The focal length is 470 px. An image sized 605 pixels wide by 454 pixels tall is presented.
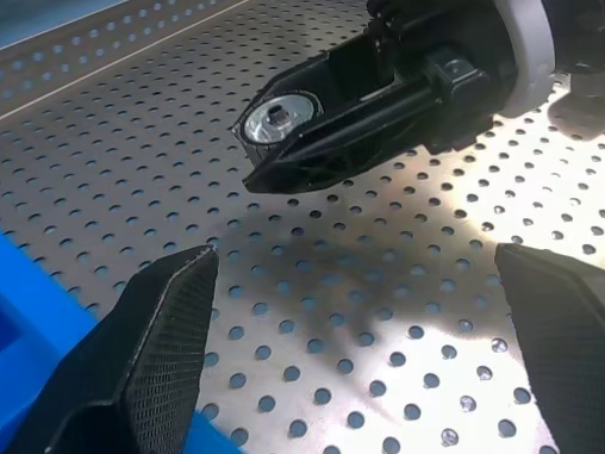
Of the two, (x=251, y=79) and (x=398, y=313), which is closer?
(x=398, y=313)

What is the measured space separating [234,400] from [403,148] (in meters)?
0.118

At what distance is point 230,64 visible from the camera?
36.8 cm

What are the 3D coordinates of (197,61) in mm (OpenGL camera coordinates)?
(-84, 133, -374)

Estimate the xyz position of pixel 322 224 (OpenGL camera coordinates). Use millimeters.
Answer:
(10, 1, -244)

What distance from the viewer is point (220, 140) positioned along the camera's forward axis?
30.0cm

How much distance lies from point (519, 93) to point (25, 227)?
25.4 centimetres

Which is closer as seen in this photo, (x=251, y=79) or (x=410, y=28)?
(x=410, y=28)

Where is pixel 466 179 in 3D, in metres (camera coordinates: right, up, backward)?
(0.092, 0.027, -0.261)

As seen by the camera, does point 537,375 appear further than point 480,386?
No

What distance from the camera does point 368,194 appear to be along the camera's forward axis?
10.15 inches

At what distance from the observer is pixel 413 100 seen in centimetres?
16.8

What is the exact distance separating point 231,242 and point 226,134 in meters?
0.095

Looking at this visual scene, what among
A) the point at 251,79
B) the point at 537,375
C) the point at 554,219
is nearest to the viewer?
the point at 537,375

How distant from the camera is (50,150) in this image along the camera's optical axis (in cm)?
30.4

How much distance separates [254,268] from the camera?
0.228 meters

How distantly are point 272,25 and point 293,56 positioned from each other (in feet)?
0.208

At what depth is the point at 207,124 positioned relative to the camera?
0.313 m

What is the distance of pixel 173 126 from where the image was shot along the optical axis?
0.314m

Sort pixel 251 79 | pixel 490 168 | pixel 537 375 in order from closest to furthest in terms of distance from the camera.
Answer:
pixel 537 375 < pixel 490 168 < pixel 251 79

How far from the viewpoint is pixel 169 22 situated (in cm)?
40.3

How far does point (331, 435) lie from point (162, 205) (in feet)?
0.507

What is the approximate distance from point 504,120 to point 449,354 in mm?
177
